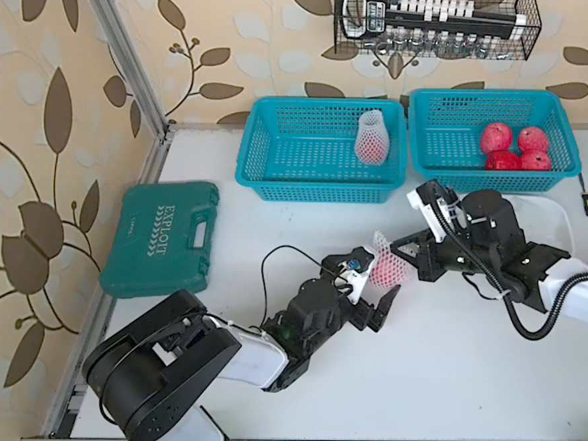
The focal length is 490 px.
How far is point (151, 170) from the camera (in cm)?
121.6
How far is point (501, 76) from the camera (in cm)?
114.7
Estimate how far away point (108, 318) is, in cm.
93.5
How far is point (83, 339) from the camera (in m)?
0.945
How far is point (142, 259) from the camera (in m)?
0.955
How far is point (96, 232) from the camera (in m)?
0.993
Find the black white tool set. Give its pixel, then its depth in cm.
(369, 10), 85.1 cm
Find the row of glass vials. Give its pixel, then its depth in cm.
(398, 42), 90.2 cm
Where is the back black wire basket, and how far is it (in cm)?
(411, 1), 82.6 cm
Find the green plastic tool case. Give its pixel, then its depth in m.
(162, 244), 0.963 m
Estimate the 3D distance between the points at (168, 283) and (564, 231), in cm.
76.8
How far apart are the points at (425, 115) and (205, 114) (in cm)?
55.2
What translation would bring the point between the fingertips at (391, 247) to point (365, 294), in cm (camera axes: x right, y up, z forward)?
-4.3, -6.9, -4.7
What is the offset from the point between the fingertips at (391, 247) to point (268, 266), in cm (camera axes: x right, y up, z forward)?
-19.3, -1.9, -7.2
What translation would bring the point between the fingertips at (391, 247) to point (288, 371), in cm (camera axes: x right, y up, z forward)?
-15.1, -15.2, -14.8
